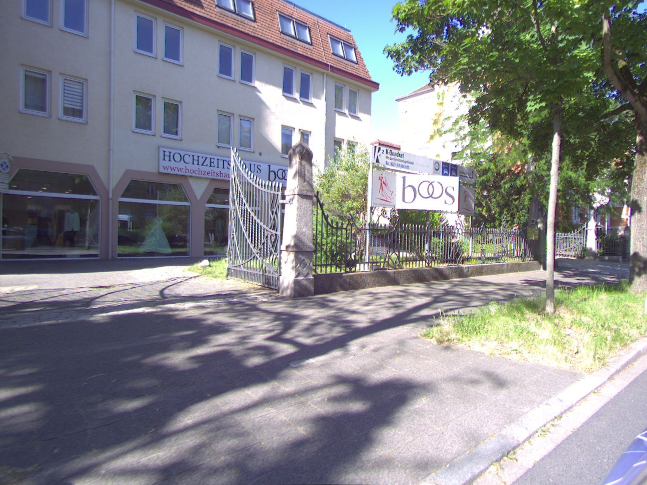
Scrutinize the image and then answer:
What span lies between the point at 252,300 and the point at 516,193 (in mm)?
23757

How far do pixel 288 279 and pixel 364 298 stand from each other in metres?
1.48

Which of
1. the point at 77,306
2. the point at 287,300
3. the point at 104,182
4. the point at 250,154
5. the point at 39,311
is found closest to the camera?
the point at 39,311

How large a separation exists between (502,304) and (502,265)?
6673 millimetres

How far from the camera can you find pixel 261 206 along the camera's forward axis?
8.80 m

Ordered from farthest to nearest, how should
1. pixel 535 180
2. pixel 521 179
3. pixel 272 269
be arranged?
pixel 535 180
pixel 521 179
pixel 272 269

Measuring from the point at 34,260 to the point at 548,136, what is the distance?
18.5m

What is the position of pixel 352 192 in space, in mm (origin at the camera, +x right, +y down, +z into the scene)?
(880, -1464, 12064)

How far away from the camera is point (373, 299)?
24.9 ft

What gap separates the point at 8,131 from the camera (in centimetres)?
1349

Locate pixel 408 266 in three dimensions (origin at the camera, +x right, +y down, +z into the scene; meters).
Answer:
(2.56, 0.69, 12.02)

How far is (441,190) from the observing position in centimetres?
1205

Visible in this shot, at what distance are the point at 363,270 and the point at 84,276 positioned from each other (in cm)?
682

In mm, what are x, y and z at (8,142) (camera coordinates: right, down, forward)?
(-10516, -3198, 13491)

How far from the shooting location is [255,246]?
8938 mm

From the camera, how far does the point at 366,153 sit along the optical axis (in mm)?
12295

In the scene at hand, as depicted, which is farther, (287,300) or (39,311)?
(287,300)

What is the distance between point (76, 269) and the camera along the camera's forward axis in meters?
11.6

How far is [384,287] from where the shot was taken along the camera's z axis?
905cm

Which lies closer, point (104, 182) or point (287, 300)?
point (287, 300)

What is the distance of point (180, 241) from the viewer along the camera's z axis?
81.1 ft

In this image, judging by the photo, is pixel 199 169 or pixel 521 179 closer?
pixel 199 169

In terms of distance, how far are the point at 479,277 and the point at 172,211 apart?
18.6 m
